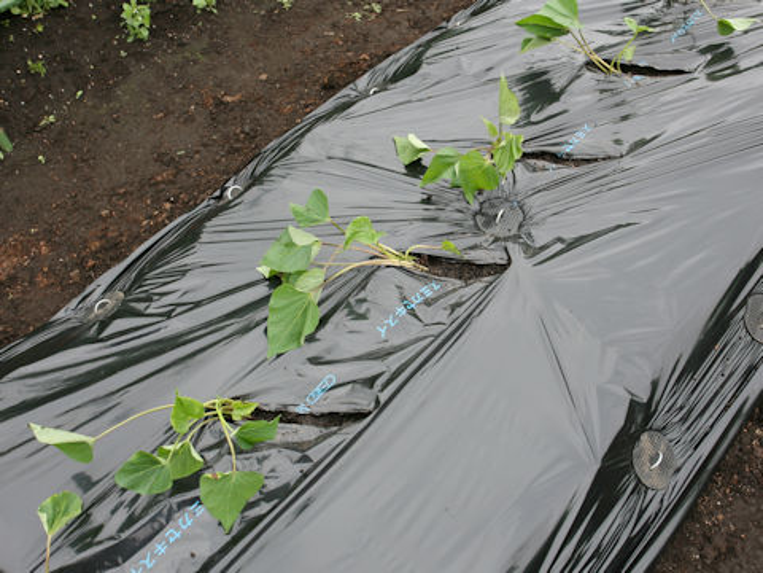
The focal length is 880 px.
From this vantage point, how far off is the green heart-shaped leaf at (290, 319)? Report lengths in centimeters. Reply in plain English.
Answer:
111.3 centimeters.
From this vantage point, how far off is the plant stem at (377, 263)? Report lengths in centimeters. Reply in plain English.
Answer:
117.4 centimeters.
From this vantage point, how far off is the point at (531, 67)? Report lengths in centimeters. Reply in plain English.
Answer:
145.9 centimeters.
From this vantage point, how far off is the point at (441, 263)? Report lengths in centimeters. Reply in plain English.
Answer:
120.8 centimeters.
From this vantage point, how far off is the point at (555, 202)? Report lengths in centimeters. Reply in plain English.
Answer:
123.9 centimeters.
